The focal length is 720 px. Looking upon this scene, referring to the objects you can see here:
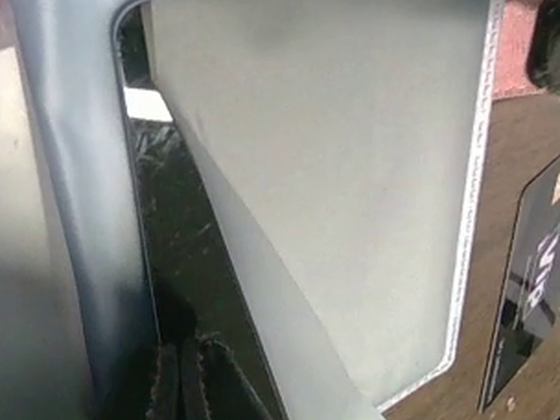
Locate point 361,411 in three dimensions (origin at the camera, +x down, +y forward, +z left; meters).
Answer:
(0.033, 0.127, -0.013)

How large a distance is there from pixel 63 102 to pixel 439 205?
0.071m

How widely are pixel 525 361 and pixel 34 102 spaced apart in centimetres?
24.4

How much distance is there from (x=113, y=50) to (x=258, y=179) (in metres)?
0.028

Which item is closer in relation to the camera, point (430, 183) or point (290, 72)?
point (290, 72)

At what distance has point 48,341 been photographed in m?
0.077

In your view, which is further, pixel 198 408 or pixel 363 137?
pixel 363 137

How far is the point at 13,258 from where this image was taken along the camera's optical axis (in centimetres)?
7.0

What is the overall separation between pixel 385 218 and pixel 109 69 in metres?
0.056

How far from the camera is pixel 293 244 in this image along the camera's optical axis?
9.6 centimetres

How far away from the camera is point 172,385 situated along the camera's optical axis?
0.079m

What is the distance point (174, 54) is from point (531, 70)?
0.229 ft

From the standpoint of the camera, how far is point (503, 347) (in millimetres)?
241

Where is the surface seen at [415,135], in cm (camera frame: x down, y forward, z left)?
(-1.1, 10.5, -1.9)

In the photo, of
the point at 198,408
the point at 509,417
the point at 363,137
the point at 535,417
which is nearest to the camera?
the point at 198,408

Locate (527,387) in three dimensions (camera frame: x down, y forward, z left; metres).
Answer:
(0.065, 0.292, -0.090)

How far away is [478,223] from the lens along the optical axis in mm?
185

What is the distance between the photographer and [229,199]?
8.4 cm

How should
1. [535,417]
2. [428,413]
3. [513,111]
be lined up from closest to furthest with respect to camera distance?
[513,111]
[428,413]
[535,417]

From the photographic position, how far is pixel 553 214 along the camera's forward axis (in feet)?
0.750

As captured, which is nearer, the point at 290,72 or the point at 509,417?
the point at 290,72

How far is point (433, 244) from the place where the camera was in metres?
0.123

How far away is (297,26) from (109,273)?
34 mm
